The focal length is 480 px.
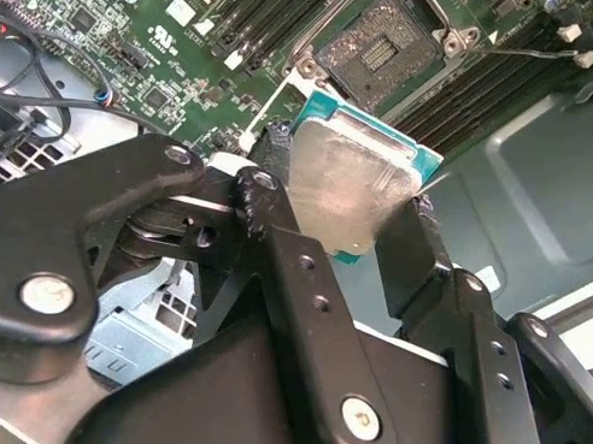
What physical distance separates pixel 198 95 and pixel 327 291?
9.75 inches

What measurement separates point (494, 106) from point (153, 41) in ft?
0.697

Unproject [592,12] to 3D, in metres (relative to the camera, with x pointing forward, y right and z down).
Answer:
(0.261, 0.167, -0.119)

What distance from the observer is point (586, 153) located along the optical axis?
0.810 feet

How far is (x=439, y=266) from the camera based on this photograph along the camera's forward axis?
123 millimetres

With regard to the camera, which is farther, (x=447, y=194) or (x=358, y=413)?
(x=447, y=194)

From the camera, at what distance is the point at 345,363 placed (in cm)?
6.9

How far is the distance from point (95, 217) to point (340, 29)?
23.0 cm

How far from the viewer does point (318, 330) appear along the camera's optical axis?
7.3 centimetres

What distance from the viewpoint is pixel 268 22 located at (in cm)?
27.1

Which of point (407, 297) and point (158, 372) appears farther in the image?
point (407, 297)

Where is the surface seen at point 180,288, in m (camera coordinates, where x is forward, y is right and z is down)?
(0.351, -0.084, 0.048)

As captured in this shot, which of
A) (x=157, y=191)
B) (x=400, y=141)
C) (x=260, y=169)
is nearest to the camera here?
(x=157, y=191)

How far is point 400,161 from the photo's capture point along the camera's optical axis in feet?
0.462

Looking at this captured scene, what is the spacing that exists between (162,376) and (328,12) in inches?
9.81

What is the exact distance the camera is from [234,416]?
0.062 meters

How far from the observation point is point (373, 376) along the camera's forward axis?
0.230 feet

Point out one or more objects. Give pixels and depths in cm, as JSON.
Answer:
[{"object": "cpu", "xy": [345, 187], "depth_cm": 14.6}]
